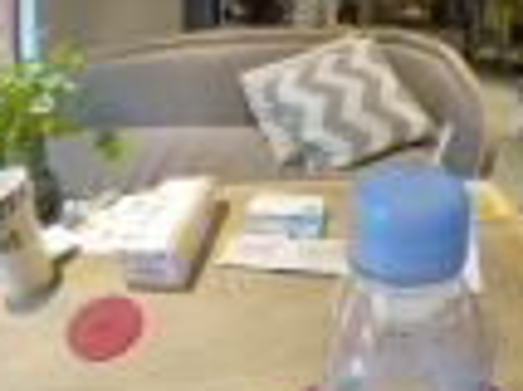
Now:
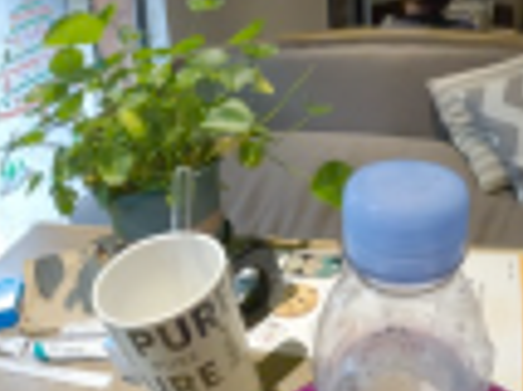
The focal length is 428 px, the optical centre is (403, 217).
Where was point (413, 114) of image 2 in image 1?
[228, 105]
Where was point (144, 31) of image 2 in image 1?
[17, 45]
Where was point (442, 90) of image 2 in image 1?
[250, 81]
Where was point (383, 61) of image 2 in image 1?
[204, 59]
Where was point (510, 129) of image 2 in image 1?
[299, 110]
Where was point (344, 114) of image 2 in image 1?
[173, 109]
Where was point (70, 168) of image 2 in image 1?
out of view
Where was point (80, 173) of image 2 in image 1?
out of view
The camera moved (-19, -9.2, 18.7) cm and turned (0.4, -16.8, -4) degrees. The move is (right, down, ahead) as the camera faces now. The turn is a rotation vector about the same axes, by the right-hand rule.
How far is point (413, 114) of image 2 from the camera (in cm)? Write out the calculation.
Same point in image 1: (228, 105)
Lens distortion: too large to triangulate
Estimated depth ~ 132.1 cm
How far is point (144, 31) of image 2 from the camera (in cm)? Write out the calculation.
Same point in image 1: (17, 45)
Lens distortion: too large to triangulate
Estimated depth ~ 143.1 cm
